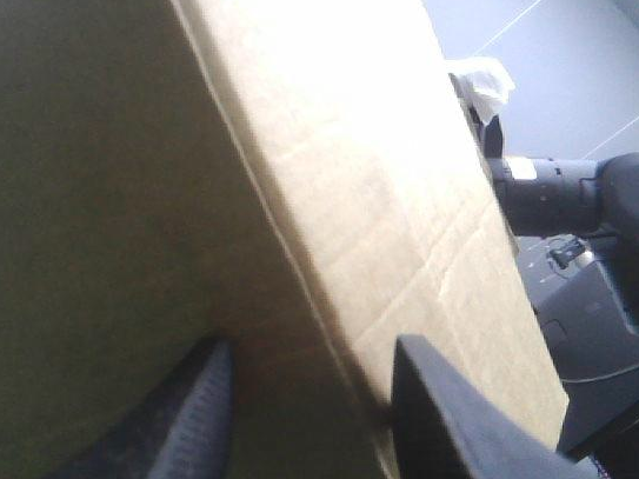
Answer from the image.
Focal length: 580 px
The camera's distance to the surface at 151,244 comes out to 11.4 centimetres.
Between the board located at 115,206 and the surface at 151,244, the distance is 1.0 centimetres.
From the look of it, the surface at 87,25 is 10.4 centimetres from the camera.
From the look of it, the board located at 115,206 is 11.4 centimetres from the camera.
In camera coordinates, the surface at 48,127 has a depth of 11.2 centimetres.
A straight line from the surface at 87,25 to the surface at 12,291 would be 6.0 centimetres long.
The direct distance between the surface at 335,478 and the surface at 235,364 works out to 3.1 centimetres.
